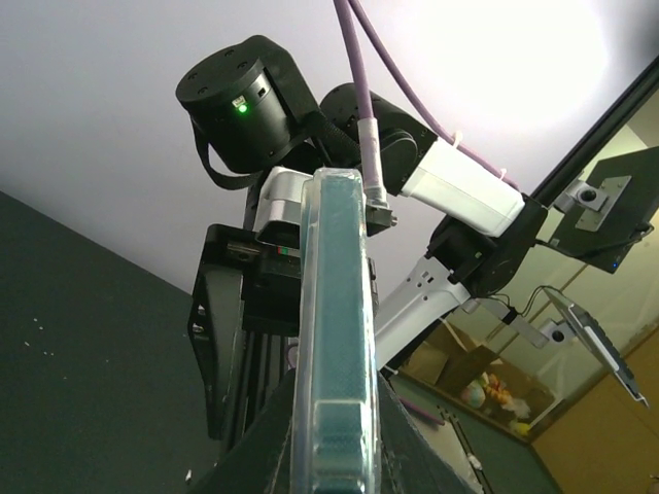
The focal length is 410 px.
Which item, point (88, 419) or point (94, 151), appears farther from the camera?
point (94, 151)

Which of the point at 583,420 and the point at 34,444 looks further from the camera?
the point at 583,420

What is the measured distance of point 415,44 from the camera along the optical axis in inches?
26.12

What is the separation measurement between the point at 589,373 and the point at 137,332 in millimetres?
3844

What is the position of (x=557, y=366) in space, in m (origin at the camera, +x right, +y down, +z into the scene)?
(1.883, 0.969, 3.328)

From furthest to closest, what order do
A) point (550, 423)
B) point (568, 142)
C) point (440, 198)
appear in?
point (550, 423), point (568, 142), point (440, 198)

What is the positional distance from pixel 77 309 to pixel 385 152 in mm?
478

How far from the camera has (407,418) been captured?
6.9 centimetres

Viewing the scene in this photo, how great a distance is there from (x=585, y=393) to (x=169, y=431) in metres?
3.821

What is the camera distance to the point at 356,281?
0.088 meters

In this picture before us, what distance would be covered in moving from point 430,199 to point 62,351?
44.9 centimetres

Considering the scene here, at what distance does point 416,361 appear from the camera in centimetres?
318.0

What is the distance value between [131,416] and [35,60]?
0.559 meters

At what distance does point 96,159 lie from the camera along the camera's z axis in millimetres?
684

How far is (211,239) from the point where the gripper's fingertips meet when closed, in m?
0.144

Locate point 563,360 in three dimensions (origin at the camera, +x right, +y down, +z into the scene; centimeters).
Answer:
(192.4, 91.3, 331.0)

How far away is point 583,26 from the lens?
68.0 centimetres

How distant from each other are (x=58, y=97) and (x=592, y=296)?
344.6 cm

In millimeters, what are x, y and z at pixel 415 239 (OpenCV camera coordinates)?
(171, -22, 817)

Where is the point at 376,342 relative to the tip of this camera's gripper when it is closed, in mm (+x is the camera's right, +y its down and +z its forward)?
(55, 78, 395)

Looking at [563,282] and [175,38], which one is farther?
[563,282]

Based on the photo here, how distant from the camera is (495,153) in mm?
749

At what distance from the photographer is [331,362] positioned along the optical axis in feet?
0.253

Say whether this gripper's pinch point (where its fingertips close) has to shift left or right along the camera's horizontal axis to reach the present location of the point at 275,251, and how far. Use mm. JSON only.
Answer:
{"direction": "left", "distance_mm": 31}

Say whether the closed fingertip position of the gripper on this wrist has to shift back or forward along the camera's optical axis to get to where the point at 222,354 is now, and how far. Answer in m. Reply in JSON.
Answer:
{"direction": "forward", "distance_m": 0.097}

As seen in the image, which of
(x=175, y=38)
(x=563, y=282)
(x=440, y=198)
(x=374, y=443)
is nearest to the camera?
(x=374, y=443)

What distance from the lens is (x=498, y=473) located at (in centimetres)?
272.6
